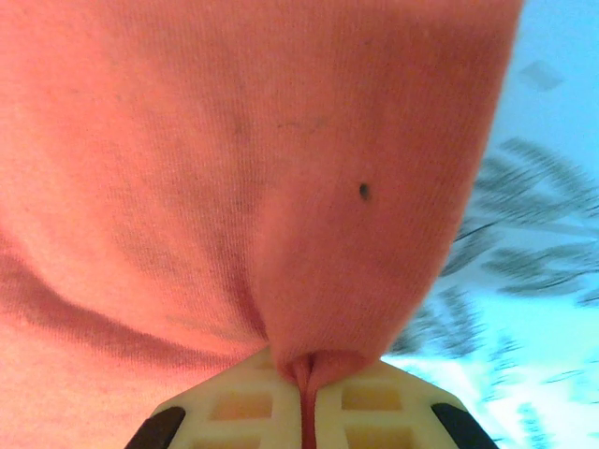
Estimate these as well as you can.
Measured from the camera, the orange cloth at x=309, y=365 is 8 centimetres away.
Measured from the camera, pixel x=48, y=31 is 8 centimetres away.
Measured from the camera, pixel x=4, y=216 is 9 centimetres away.
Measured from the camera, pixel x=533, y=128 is 8 centimetres away.
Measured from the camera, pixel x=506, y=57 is 7 centimetres away.
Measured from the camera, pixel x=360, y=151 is 8 centimetres away.
